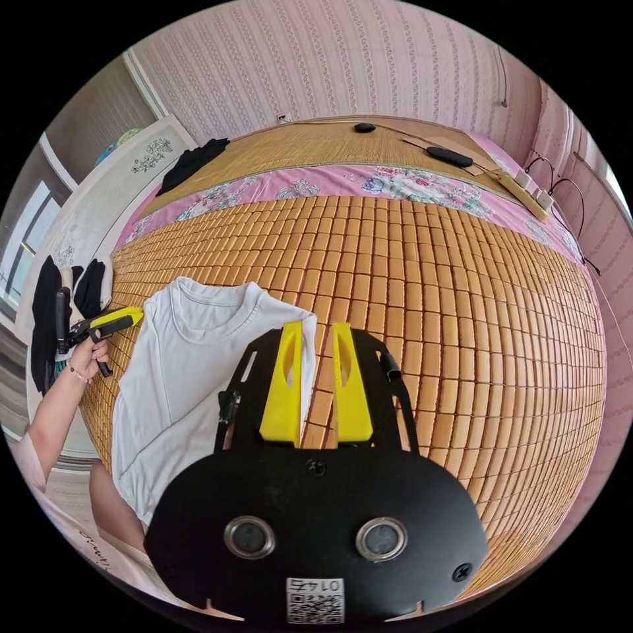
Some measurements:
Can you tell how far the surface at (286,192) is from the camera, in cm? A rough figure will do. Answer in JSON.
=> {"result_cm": 39}
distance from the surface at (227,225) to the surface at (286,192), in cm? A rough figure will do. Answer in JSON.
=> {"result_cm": 16}
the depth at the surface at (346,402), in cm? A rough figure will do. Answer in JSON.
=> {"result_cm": 7}
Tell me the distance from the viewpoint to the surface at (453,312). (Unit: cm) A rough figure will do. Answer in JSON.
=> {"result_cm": 21}
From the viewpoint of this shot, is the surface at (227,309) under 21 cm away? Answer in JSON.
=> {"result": false}
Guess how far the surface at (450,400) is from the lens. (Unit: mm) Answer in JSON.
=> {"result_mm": 179}
